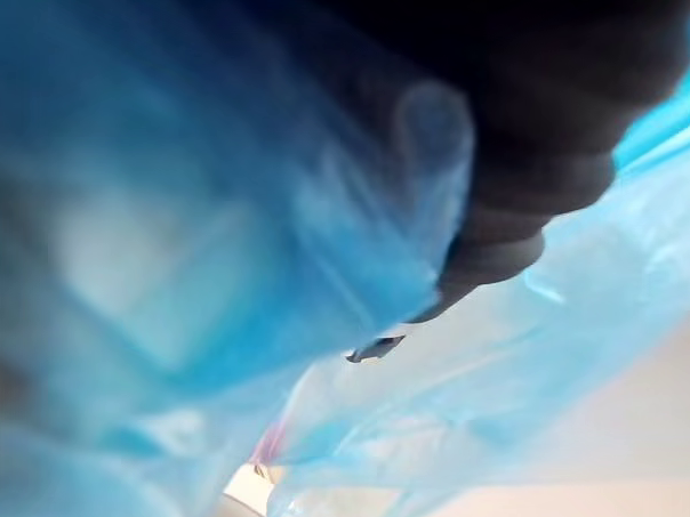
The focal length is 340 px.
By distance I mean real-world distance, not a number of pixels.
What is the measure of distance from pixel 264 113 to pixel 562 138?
78mm

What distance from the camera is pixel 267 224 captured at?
0.125m

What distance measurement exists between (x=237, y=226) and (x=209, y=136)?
0.031 metres

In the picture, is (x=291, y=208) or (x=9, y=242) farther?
(x=291, y=208)

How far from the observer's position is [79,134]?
0.097 m

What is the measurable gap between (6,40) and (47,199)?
0.072 metres

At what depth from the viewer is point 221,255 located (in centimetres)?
12.7

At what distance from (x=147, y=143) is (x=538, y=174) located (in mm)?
106

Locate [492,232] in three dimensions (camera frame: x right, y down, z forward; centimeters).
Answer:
(3.3, -0.6, 7.7)

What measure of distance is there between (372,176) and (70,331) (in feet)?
0.374

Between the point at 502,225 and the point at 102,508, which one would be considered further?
the point at 102,508

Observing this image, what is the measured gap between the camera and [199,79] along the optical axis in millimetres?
97

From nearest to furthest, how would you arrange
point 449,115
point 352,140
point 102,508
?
point 449,115 < point 352,140 < point 102,508

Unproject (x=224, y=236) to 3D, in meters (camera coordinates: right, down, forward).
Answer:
(-0.044, -0.008, 0.125)

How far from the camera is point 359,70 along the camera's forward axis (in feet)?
0.266

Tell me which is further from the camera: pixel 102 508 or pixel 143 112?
pixel 102 508

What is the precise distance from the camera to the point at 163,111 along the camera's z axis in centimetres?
10.1

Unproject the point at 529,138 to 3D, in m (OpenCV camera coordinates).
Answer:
(0.035, -0.023, 0.066)

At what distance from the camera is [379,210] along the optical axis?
12.0 cm

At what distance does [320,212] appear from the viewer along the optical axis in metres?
0.123

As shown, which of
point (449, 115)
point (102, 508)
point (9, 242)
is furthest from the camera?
point (102, 508)

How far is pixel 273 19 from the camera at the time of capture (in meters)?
0.085
